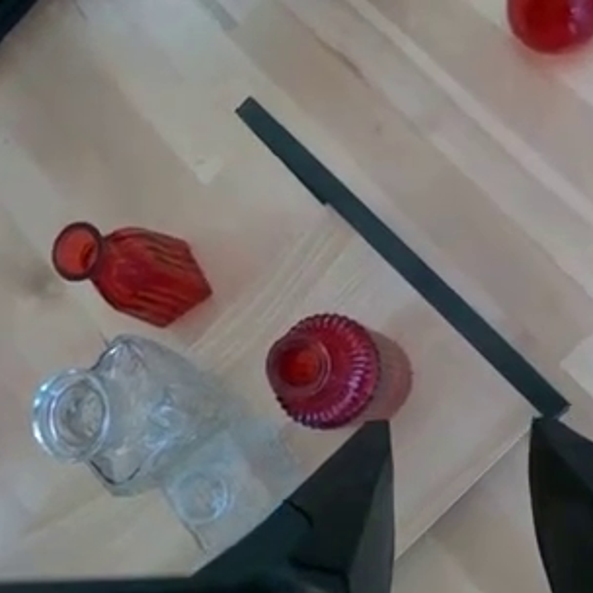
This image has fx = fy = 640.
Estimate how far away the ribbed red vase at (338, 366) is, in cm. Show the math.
Actual size ≈ 5.5 cm
Opposite edges: (338, 315), (338, 426)
Apparent size = 426 − 315 = 111 px
Distance from the camera = focal length × actual size ÷ apparent size = 640 × 5.5 ÷ 111 = 31.7 cm
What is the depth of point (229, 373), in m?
0.428
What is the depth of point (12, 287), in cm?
52.8
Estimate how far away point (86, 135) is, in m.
0.527
